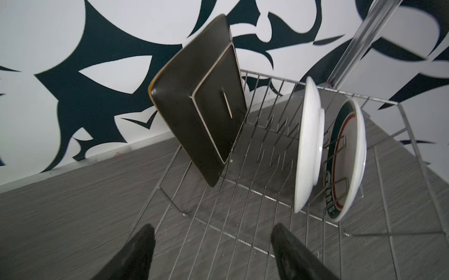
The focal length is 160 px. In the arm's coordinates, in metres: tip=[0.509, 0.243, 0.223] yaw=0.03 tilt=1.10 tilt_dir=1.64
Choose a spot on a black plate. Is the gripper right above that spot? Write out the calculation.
Black plate: at (194, 101)
Where the gripper would land: (220, 251)
Error right in the picture ≈ -0.023 m
Error up in the picture ≈ 0.130 m
Picture right, in the arm's axes = (cos(yaw), sin(yaw)) = (cos(0.03), sin(0.03)) = (1.000, 0.030)
Picture up, in the arm's axes = (-sin(yaw), cos(yaw)) = (-0.030, 1.000)
Move = error right * picture right + error up * picture up = -0.023 * (1.000, 0.030) + 0.130 * (-0.030, 1.000) = (-0.027, 0.129) m
Goal = tip + move = (0.509, 0.243) + (-0.027, 0.129) = (0.482, 0.372) m
Length of the move = sqrt((-0.027)^2 + 0.129^2) = 0.132 m
Lined up (within 0.02 m)? 0.132 >= 0.02, so no
